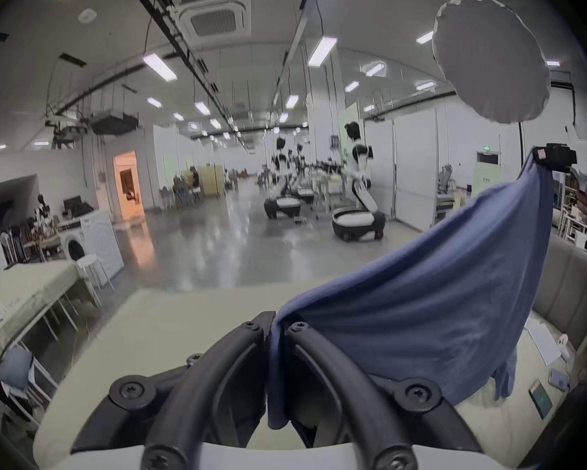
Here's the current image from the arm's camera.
Depth comparison of the spot at pixel (x=269, y=300) and the spot at pixel (x=419, y=175): the farther is the spot at pixel (x=419, y=175).
In this photo, of the spot at pixel (x=355, y=254) and the spot at pixel (x=372, y=147), the more distant one is the spot at pixel (x=372, y=147).
The spot at pixel (x=138, y=129) is at a depth of 473 cm.
The distance from the camera to the spot at pixel (x=375, y=235) comes out to 253 cm.
